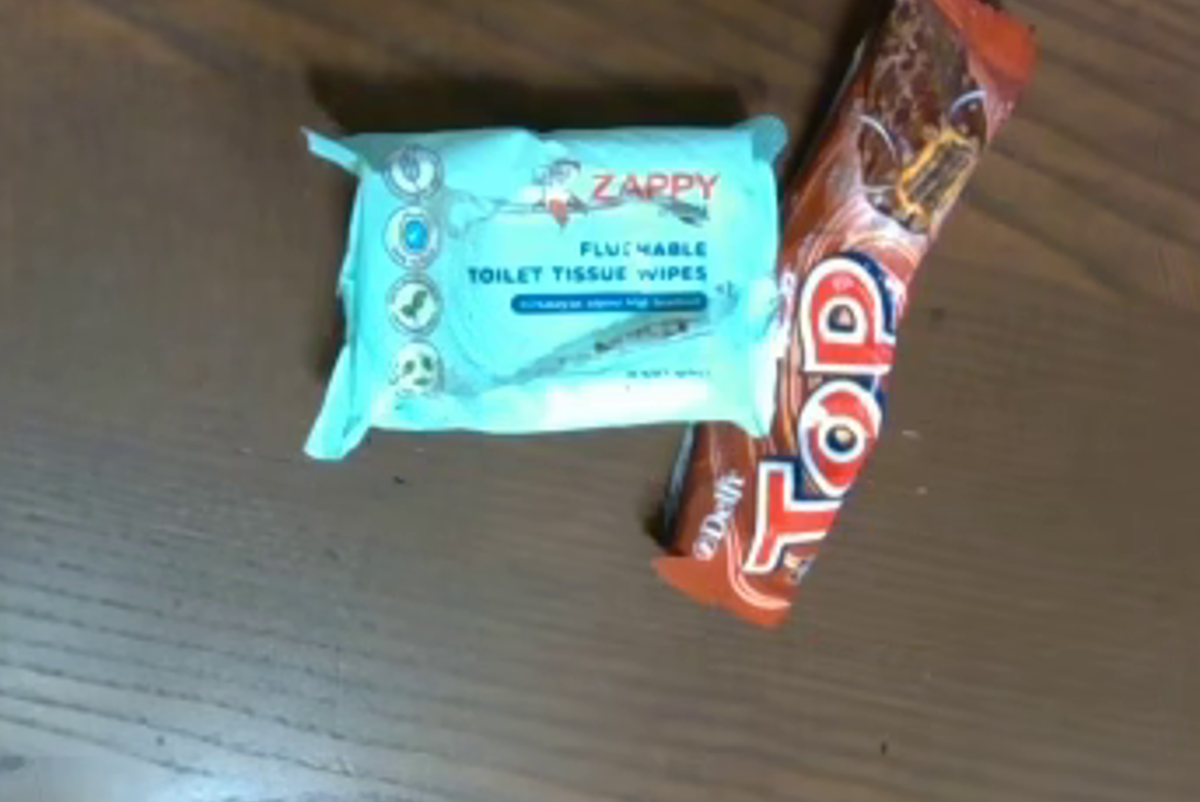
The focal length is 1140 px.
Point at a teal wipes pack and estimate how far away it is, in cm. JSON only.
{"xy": [565, 257], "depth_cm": 27.4}
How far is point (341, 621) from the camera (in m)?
0.31
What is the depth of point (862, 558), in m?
0.34
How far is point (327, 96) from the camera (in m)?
0.28
